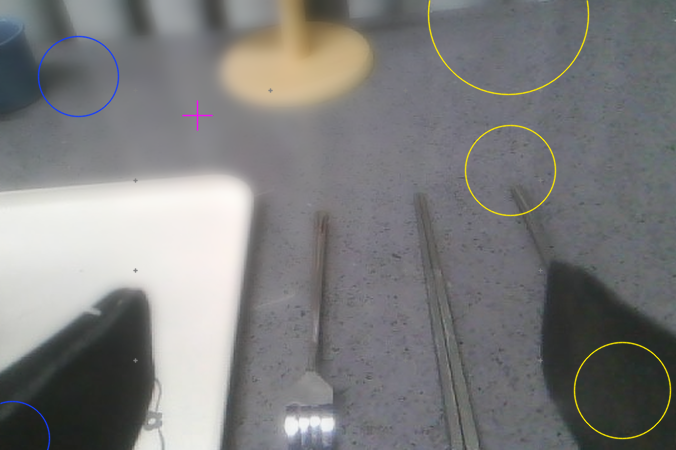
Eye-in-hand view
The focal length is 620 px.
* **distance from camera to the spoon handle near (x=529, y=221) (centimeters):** 41.3
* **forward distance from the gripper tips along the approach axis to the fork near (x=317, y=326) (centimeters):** 20.7
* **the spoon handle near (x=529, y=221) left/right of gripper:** right
